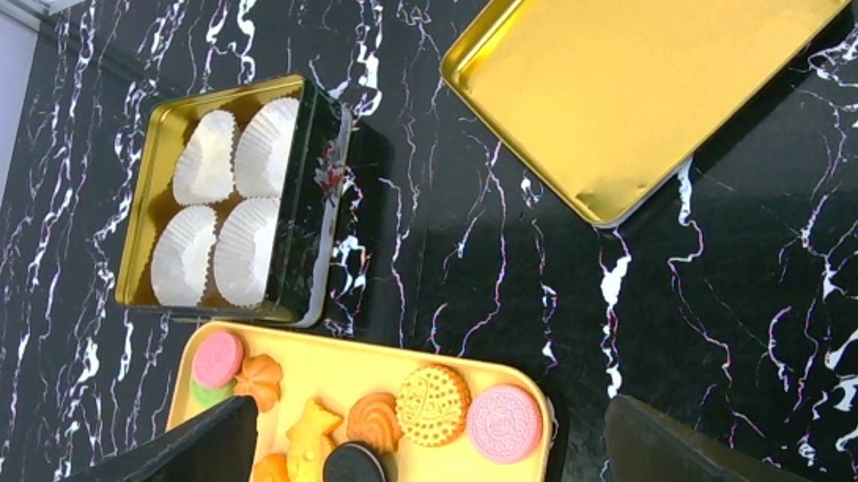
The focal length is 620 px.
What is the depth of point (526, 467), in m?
0.342
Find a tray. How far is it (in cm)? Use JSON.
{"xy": [606, 62], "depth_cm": 36.5}
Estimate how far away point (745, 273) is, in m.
0.309
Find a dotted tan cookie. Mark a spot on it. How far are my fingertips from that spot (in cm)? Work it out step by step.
Where the fingertips would meet: pixel (428, 410), depth ≈ 14.9 cm
Dotted tan cookie: pixel (432, 405), depth ≈ 36.7 cm
Ahead = object depth − fingertip depth = 36.7 − 14.9 = 21.8 cm
Right of the fingertips ≈ -0.1 cm
Down from the fingertips ≈ 2.6 cm
Total distance = √(ahead² + right² + down²) = √(21.8² + (-0.1)² + 2.6²) = 22.0 cm
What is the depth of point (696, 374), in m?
0.312
